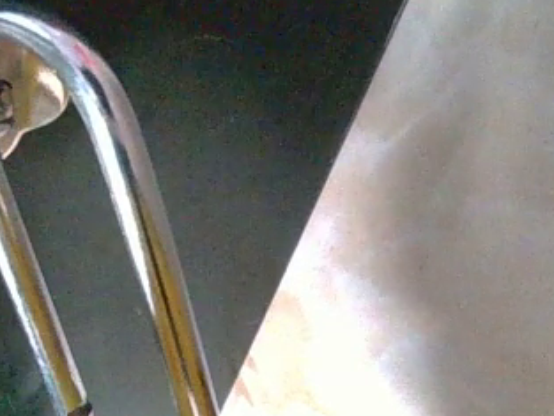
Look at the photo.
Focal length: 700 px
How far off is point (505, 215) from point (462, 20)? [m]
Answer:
about 0.025 m
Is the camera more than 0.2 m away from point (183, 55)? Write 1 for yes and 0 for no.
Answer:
0
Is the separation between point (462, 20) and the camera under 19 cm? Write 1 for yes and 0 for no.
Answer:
1
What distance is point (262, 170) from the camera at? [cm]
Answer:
about 10.9 cm
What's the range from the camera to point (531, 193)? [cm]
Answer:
about 8.1 cm
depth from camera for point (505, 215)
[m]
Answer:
about 0.085 m
